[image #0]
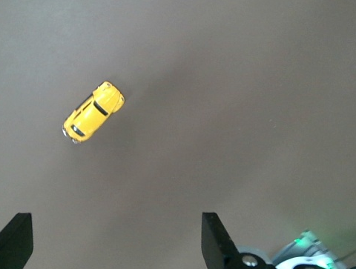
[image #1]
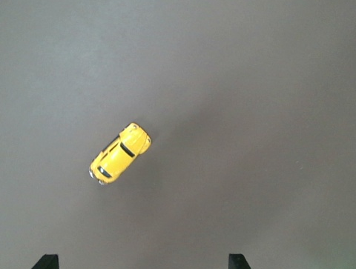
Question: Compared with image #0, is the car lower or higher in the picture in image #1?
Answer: lower

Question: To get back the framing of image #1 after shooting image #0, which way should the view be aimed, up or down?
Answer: up

